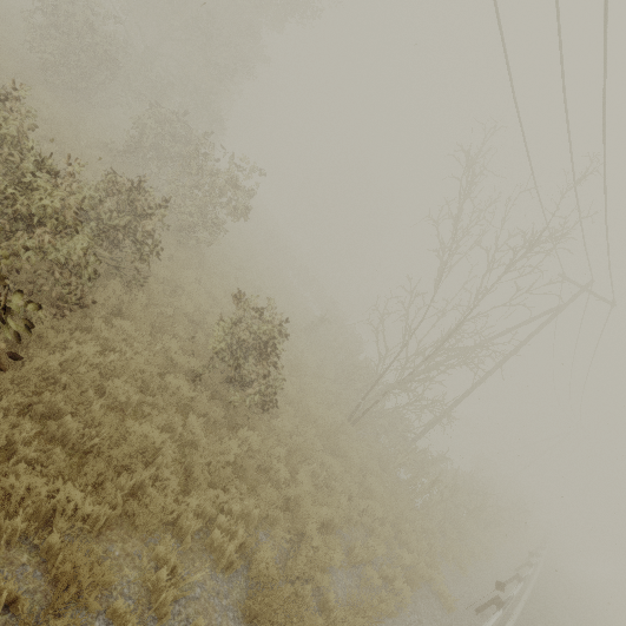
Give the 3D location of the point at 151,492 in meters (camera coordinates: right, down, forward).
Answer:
(-2.31, 2.58, 5.22)

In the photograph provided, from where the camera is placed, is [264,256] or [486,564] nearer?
[486,564]

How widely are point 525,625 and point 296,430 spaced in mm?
11612

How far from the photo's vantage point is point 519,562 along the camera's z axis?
2054 centimetres

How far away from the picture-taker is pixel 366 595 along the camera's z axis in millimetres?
6790

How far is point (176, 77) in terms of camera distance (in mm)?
25337

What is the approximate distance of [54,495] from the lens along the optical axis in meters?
4.18

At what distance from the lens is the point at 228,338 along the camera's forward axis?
8354 millimetres

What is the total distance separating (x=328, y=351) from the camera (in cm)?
1997

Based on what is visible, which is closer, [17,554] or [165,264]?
[17,554]

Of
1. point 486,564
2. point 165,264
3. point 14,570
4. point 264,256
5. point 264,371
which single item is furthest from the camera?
point 264,256

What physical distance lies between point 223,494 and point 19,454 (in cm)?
298

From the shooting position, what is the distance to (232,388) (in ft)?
29.7

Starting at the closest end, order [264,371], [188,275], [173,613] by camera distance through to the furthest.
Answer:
[173,613]
[264,371]
[188,275]

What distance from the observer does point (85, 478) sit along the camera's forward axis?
427 cm

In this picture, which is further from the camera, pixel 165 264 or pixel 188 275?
pixel 188 275

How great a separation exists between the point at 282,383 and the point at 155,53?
81.9 feet

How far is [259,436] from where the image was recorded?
797 centimetres

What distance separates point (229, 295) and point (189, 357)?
228 inches

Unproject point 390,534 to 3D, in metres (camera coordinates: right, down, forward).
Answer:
(2.00, 5.72, 9.35)
